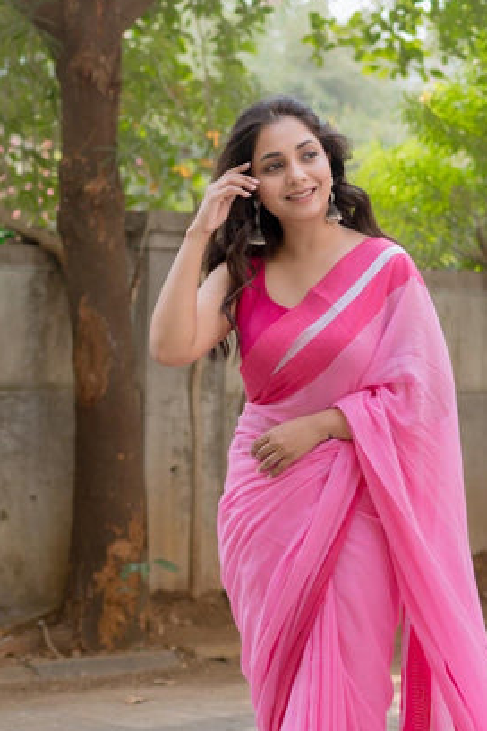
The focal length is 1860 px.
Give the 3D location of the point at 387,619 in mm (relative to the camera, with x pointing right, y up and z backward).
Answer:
(356, -625, -4567)

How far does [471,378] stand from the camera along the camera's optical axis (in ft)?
37.4

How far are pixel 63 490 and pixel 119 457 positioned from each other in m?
0.63

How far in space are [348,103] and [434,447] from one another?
51865 millimetres

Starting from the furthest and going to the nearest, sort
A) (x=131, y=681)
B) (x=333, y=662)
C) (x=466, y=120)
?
(x=466, y=120), (x=131, y=681), (x=333, y=662)

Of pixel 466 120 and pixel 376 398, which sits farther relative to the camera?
pixel 466 120

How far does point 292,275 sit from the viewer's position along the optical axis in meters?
4.80

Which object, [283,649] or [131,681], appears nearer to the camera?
[283,649]

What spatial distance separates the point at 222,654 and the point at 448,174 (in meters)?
4.21

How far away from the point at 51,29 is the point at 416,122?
321 centimetres

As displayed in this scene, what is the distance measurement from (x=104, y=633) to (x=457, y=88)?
4695 millimetres

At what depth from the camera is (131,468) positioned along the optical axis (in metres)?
9.19

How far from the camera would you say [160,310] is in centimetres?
464

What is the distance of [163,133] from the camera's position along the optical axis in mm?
10868

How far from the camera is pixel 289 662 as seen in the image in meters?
4.52

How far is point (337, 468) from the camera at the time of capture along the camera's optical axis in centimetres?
456

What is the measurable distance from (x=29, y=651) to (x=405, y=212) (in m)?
4.29

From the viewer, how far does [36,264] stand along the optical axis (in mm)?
9660

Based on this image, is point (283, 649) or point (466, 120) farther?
point (466, 120)

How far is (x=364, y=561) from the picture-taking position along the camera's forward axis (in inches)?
178

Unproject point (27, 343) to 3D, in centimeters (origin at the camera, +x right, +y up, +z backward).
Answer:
(-111, 11, -959)

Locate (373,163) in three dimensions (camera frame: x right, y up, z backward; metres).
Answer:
(0.93, 1.44, -13.28)

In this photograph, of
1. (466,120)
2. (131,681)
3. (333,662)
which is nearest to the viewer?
(333,662)
